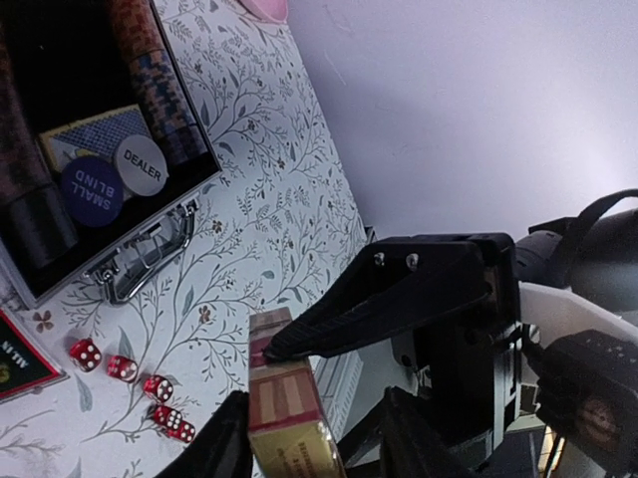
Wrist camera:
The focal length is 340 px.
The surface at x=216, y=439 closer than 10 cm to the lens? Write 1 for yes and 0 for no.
1
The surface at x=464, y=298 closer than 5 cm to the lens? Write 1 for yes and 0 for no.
0
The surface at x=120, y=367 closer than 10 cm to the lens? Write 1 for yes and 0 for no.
0
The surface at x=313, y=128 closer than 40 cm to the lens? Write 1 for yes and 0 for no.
0
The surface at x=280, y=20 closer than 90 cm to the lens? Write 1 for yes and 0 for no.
1
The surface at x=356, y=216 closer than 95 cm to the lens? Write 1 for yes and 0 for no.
1
